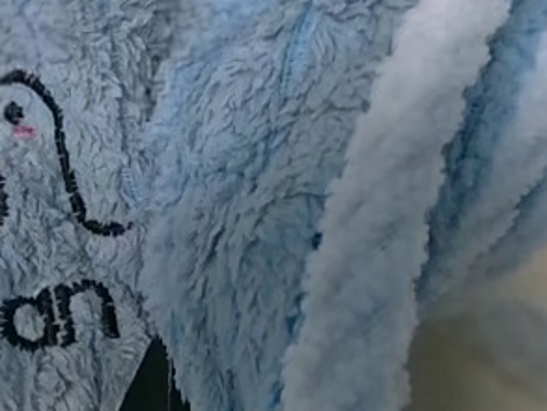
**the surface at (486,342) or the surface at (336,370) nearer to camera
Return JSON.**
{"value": "surface at (336,370)"}

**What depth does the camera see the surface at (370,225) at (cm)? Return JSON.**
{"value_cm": 8.1}

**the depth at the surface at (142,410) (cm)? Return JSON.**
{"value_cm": 8.8}

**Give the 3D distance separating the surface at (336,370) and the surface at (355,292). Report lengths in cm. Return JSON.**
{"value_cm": 0.9}

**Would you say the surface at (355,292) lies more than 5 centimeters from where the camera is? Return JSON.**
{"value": true}

